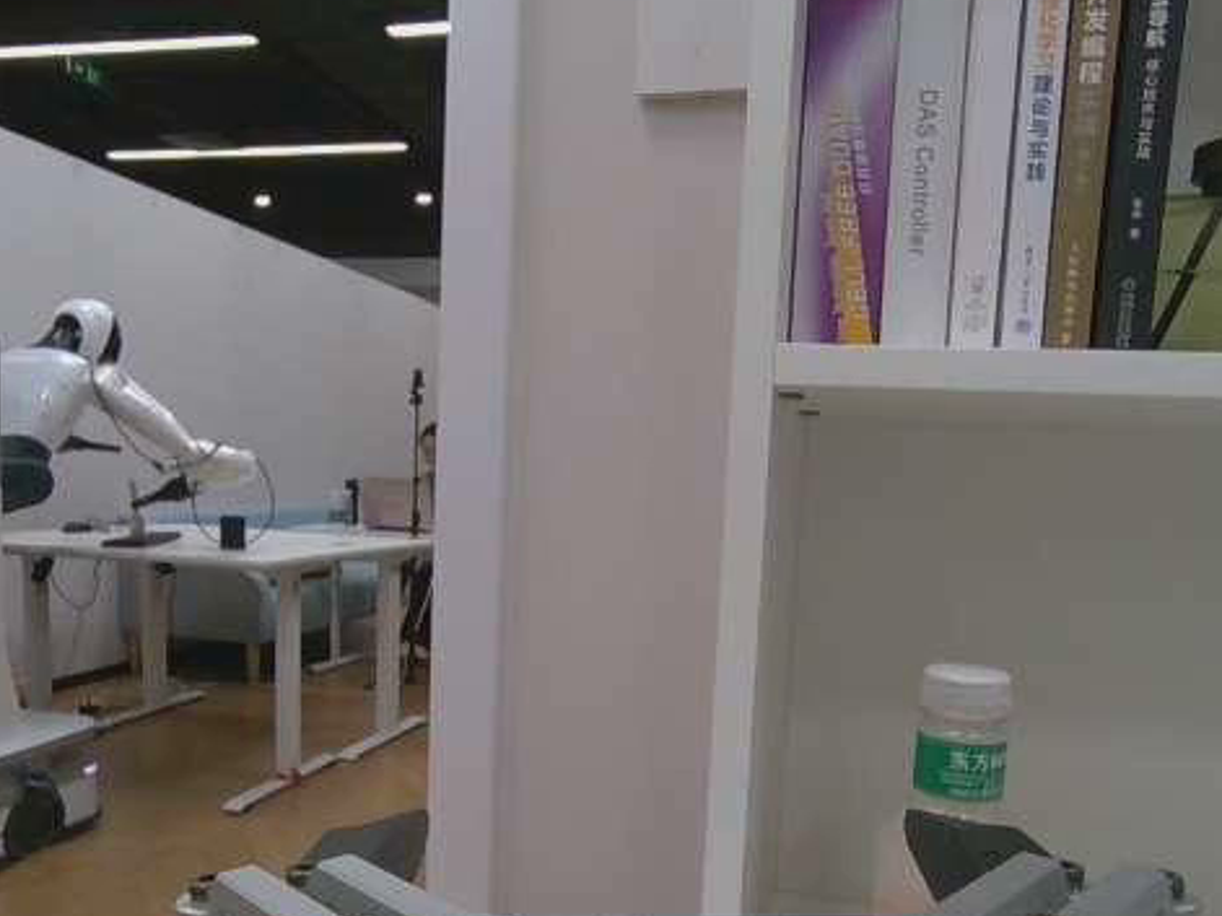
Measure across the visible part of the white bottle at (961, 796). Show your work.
Physical size: about 4.2 cm
Edges: (911, 783), (1003, 808)
Apparent size = sqrt((1003 - 911)^2 + (808 - 783)^2) = 95 px
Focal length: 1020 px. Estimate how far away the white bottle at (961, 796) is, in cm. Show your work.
Depth = focal length * physical size / apparent size = 1020 * 4.2 / 95 = 45.1 cm
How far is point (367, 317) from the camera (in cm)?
623.8
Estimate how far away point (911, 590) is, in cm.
67.1
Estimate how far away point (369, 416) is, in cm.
631.7
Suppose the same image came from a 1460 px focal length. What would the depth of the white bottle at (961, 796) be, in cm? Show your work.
Depth = focal length * physical size / apparent size = 1460 * 4.2 / 95 = 64.5 cm
